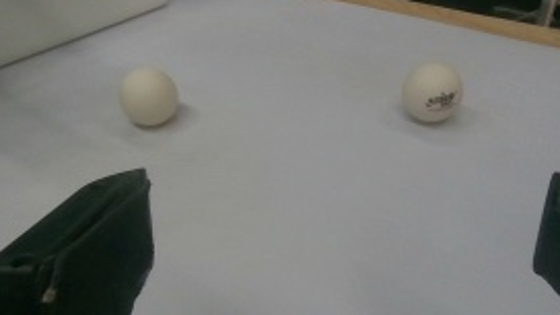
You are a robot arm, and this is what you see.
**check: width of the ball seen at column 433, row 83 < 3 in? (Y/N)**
Y

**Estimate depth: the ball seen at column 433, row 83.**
around 11 in

